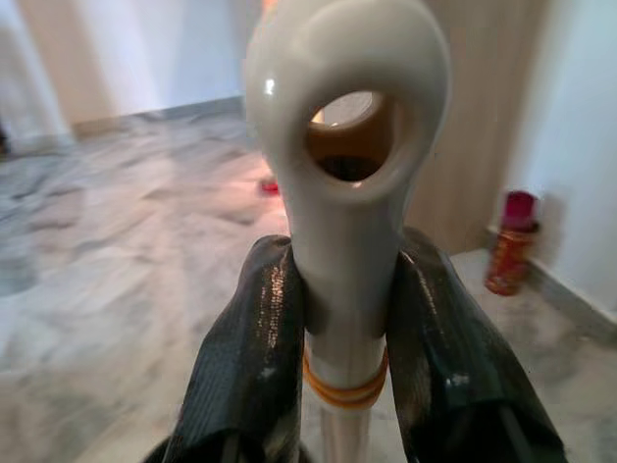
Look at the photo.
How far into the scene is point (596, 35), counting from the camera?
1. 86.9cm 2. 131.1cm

1

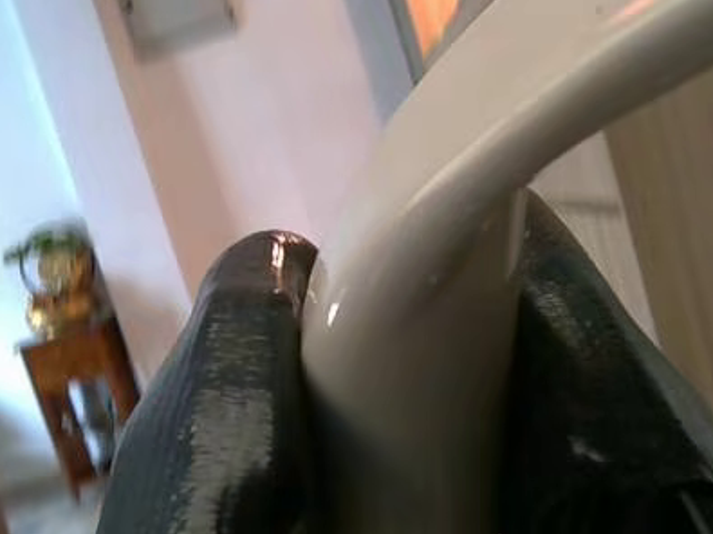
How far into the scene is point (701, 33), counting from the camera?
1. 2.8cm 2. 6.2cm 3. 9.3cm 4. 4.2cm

3

